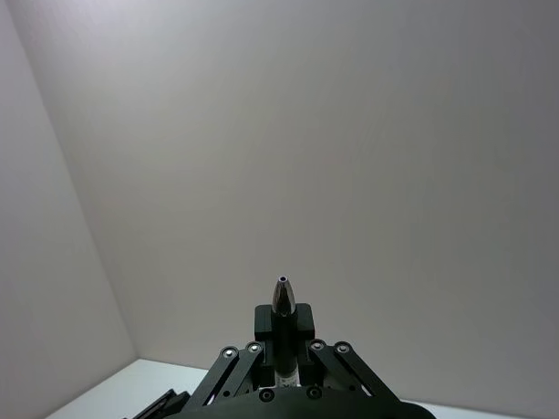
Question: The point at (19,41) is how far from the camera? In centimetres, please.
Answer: 71.0

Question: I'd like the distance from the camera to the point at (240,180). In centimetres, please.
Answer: 53.0

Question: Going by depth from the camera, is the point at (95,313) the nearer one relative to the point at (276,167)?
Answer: No.

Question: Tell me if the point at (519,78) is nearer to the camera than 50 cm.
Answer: Yes.

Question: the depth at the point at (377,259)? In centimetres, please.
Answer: 43.8

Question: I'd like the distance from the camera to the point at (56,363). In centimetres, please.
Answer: 71.6

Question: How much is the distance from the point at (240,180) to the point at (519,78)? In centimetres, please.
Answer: 35.2

